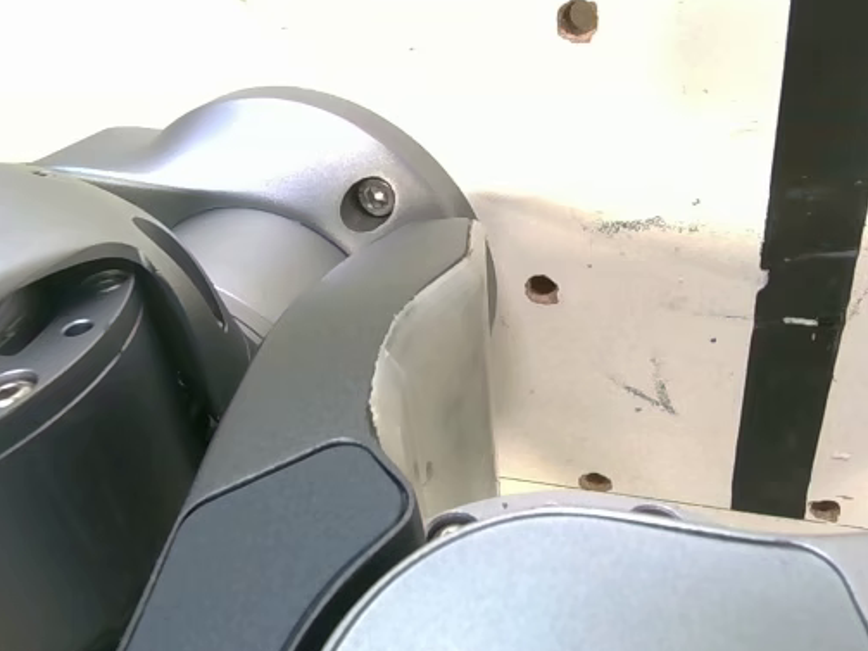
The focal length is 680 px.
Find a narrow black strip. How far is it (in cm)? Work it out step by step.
Position in the image: (827, 220)
Edge pixels: (767, 212), (862, 231)
Size in pixels = √((862 - 767)² + (231 - 212)²) = 97 px
Real size ≈ 2.0 cm
Depth = focal length × real size / size in pixels = 680 × 2.0 / 97 = 14.0 cm
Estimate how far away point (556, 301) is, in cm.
17.6
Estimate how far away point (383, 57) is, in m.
0.154
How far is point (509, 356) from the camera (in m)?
0.190
